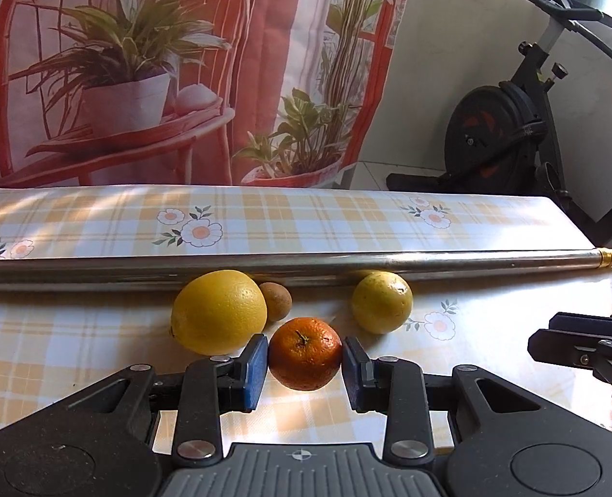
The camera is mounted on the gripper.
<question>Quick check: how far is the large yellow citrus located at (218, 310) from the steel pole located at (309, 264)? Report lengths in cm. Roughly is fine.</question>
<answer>Approx. 9 centimeters</answer>
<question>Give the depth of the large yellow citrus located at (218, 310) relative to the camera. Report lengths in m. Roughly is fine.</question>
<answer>Approx. 0.21 meters</answer>
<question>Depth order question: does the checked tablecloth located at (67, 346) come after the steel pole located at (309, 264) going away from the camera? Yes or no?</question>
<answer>No</answer>
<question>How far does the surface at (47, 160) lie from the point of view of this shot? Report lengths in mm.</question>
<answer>Approx. 410 millimeters</answer>
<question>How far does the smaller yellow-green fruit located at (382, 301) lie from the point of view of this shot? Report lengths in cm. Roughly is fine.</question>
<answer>Approx. 26 centimeters</answer>
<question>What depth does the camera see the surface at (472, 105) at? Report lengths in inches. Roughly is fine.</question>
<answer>Approx. 47 inches</answer>
